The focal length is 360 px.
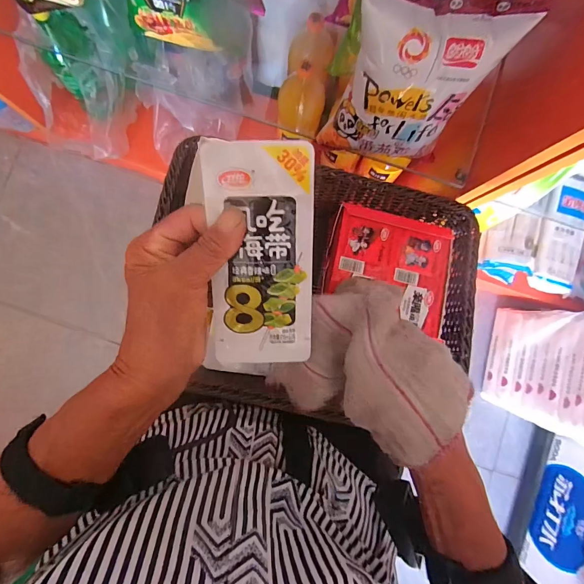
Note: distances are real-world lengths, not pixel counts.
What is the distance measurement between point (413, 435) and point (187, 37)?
0.520 meters

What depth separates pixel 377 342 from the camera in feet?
0.796

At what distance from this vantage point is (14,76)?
26.04 inches

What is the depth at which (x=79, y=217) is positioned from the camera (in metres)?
0.998

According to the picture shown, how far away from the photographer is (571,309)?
35.33 inches

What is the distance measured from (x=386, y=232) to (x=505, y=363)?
717 millimetres

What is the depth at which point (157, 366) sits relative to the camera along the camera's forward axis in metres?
0.216

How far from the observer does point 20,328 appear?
985mm

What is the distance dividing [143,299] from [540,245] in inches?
37.25

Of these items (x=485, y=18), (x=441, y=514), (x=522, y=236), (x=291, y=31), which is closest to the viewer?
(x=441, y=514)

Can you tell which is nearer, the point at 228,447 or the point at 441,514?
the point at 441,514

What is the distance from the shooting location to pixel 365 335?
0.243 metres

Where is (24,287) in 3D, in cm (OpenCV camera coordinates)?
(-74.8, -1.4, 97.3)

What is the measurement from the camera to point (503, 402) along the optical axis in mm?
964

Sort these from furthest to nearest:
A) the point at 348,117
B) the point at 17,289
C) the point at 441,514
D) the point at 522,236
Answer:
1. the point at 17,289
2. the point at 522,236
3. the point at 348,117
4. the point at 441,514

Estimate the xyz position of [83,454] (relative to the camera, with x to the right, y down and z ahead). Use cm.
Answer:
(-13.7, 10.6, 23.7)

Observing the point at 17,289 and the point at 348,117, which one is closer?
the point at 348,117

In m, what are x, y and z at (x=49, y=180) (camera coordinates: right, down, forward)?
(-0.676, -0.309, 0.958)

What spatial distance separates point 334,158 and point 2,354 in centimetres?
102.6

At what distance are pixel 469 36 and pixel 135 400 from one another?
41.8cm

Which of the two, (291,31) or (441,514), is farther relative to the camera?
(291,31)

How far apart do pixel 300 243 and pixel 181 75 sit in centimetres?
65.5

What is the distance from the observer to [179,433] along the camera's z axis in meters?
0.393
